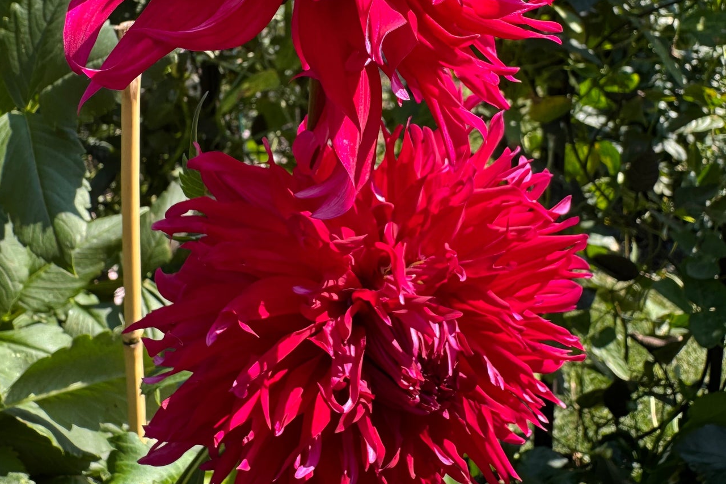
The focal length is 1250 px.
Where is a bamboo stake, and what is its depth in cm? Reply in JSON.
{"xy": [130, 249], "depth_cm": 67.3}
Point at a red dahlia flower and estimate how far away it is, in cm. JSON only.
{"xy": [362, 332], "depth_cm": 56.7}
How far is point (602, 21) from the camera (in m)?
1.00
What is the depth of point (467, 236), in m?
0.58
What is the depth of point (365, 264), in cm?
57.4
